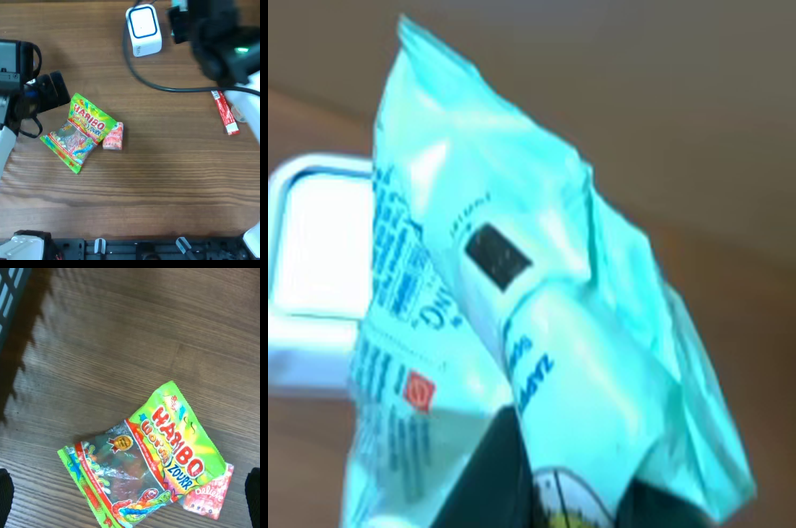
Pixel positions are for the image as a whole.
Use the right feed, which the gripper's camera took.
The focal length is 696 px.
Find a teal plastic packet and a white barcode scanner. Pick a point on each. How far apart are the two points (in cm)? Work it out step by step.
Teal plastic packet: at (519, 264), depth ≈ 8.6 cm
White barcode scanner: at (301, 291), depth ≈ 38.0 cm
Offset in the image plane ≈ 15.2 cm
Depth offset = 38.0 − 8.6 = 29.4 cm
Straight-line distance = √(offset in the image plane² + depth offset²) = √(15.2² + 29.4²) = 33.1 cm
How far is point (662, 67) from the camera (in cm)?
42.8
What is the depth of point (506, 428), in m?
0.08
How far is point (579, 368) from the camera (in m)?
0.07
